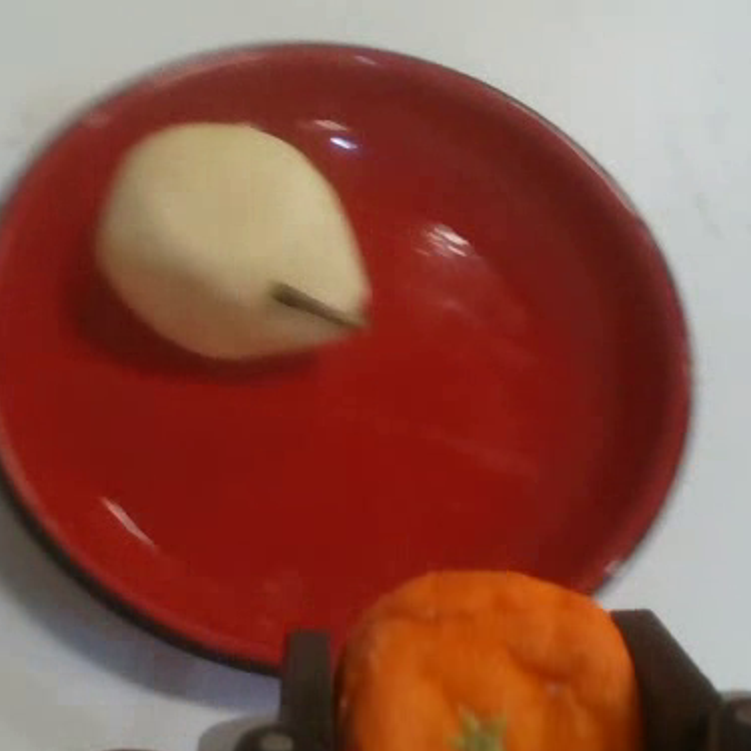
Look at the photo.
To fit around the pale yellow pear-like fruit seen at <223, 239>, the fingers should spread 0.08 m.
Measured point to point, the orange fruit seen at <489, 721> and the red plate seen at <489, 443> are 0.28 m apart.
